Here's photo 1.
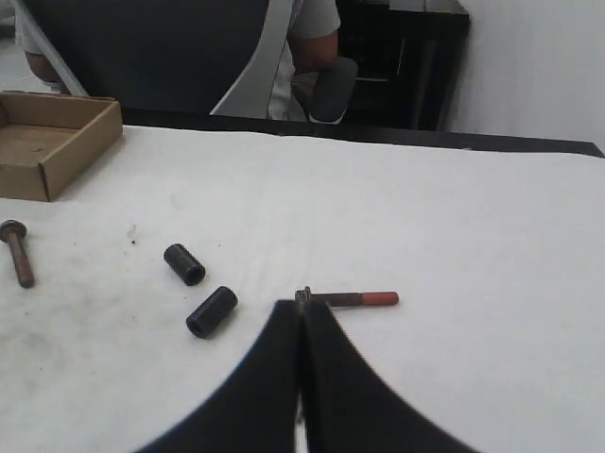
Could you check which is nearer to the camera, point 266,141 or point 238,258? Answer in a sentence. Comparing how far point 266,141 and point 238,258 are from the camera, the nearer is point 238,258.
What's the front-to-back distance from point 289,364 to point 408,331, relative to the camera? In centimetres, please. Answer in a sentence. Point 408,331 sits deeper in the scene than point 289,364, by 24.0 centimetres.
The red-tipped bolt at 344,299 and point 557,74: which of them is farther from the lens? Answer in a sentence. As for the red-tipped bolt at 344,299 and point 557,74, the farther away is point 557,74.
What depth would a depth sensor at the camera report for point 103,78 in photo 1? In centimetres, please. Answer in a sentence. Point 103,78 in photo 1 has a depth from the camera of 73.6 centimetres.
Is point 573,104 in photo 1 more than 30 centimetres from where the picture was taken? Yes
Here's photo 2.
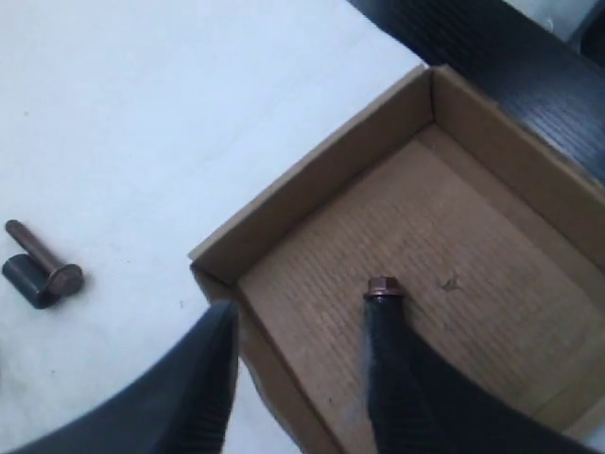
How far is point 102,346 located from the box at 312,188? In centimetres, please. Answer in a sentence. In the real scene, point 102,346 and the box at 312,188 are separated by 15.2 centimetres, point to point.
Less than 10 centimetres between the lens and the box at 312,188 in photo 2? No
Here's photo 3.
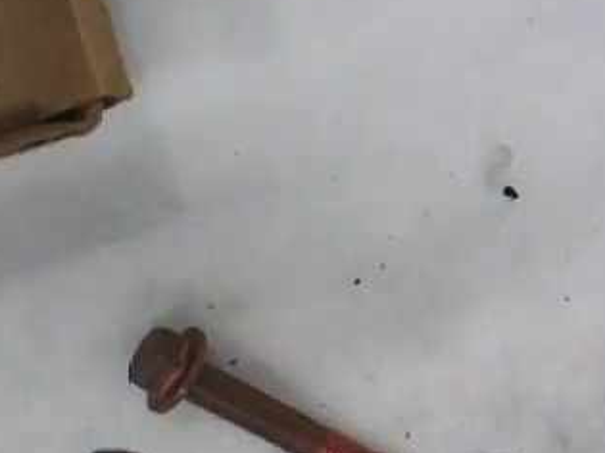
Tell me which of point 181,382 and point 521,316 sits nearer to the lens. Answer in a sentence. In the depth comparison of point 181,382 and point 521,316, the closer one is point 181,382.
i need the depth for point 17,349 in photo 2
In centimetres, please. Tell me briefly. Point 17,349 in photo 2 sits 28.3 centimetres from the camera.
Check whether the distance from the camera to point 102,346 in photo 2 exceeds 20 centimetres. Yes
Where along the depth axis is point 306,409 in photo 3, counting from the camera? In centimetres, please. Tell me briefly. The depth at point 306,409 in photo 3 is 22.7 centimetres.
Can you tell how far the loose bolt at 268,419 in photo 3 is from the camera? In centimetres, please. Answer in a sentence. The loose bolt at 268,419 in photo 3 sits 21.4 centimetres from the camera.
